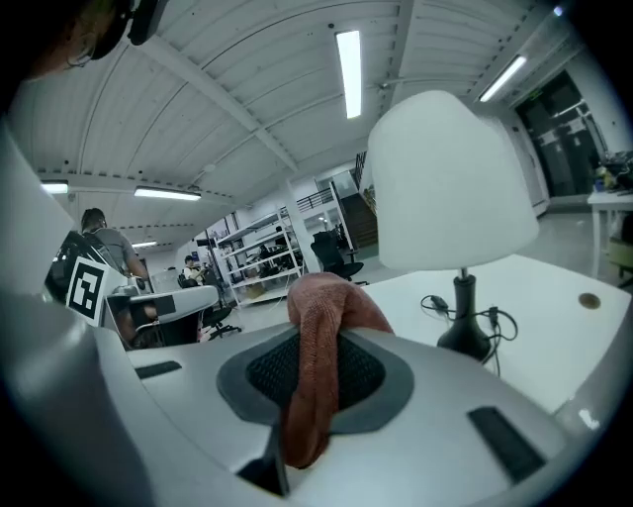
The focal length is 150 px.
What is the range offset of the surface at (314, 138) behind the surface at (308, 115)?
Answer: I'd say 60 cm.
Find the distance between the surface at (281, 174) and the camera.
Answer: I'd estimate 317 cm.
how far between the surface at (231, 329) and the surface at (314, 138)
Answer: roughly 370 cm
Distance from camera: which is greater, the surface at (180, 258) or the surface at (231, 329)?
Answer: The surface at (180, 258) is more distant.
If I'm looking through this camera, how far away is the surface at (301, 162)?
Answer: 306 cm, roughly.
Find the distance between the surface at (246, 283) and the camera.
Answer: Approximately 321 cm.
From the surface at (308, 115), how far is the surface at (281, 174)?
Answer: Looks like 157 cm.
